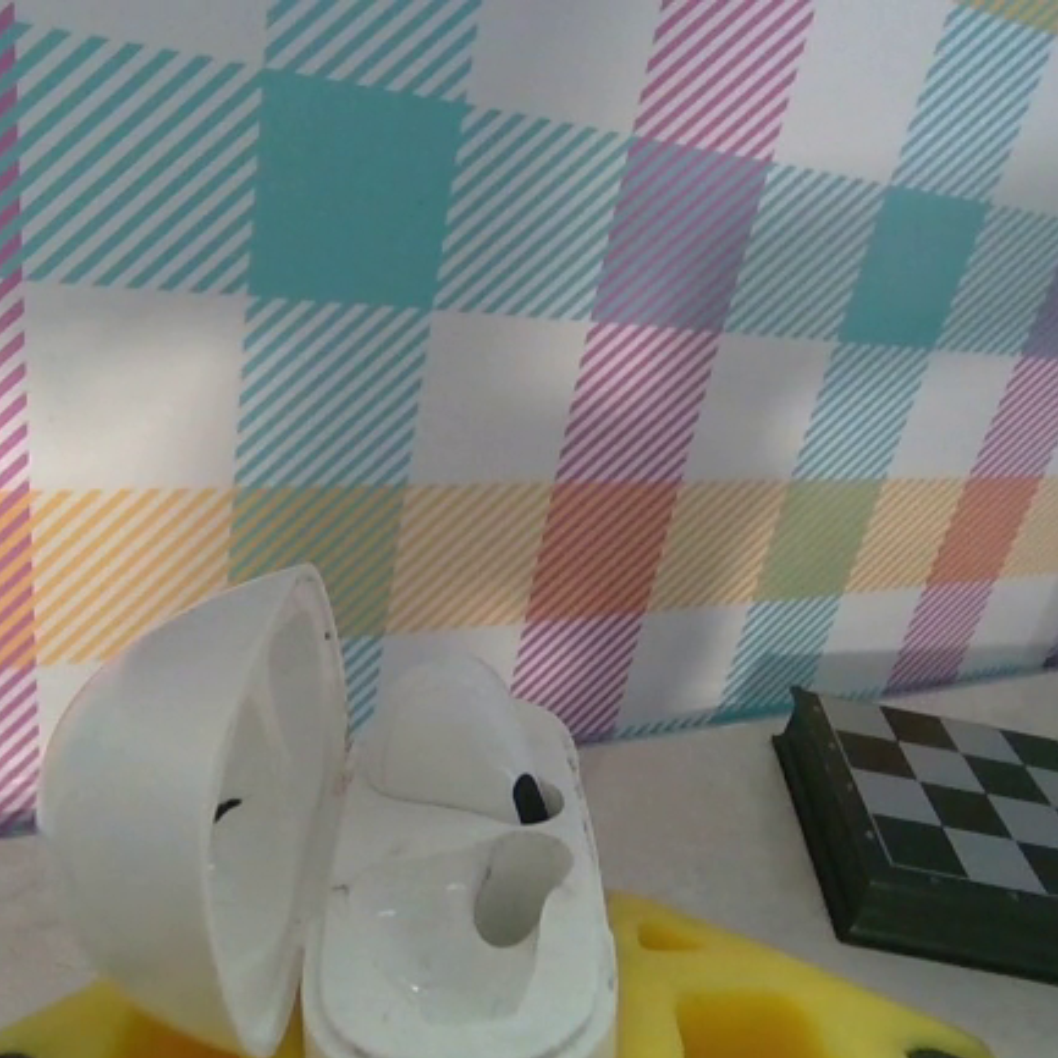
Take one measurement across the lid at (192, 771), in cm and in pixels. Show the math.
Actual size: about 2.8 cm
Opposite edges: (159, 1016), (217, 598)
Size in the image = sqrt((217 - 159)^2 + (1016 - 598)^2) = 422 px
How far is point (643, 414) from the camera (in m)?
0.53
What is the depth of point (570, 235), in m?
0.46
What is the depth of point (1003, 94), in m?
0.53
